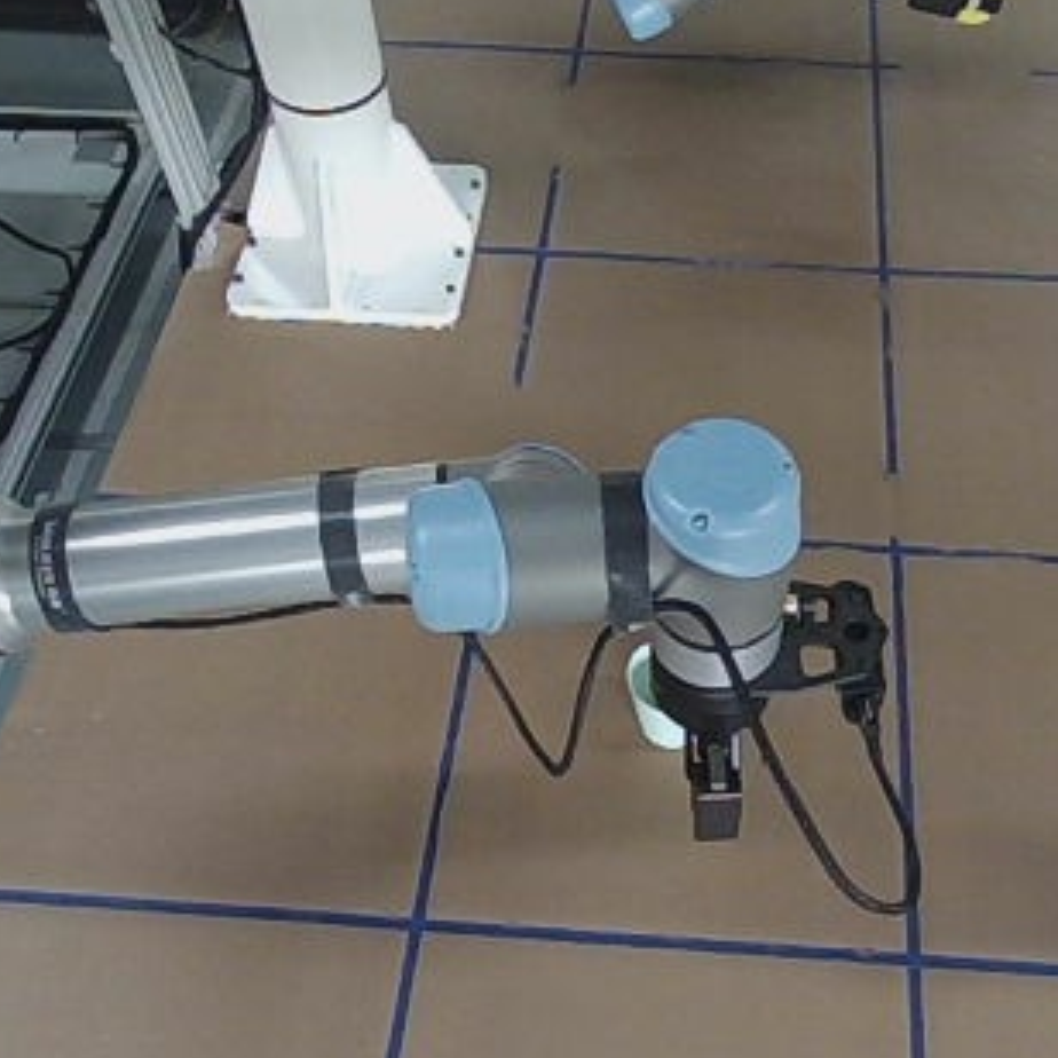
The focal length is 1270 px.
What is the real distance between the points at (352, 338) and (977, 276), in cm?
71.3
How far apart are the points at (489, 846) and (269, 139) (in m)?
0.81
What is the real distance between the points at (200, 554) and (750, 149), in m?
1.08
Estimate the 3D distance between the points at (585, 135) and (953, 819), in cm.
99.3
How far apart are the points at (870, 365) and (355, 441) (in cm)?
55.6
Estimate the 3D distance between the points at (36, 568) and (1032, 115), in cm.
137.7
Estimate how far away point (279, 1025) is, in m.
0.98
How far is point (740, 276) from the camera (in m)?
1.46
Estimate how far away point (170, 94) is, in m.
1.32
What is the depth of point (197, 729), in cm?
112.4
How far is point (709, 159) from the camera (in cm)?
157.9
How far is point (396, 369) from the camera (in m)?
1.37
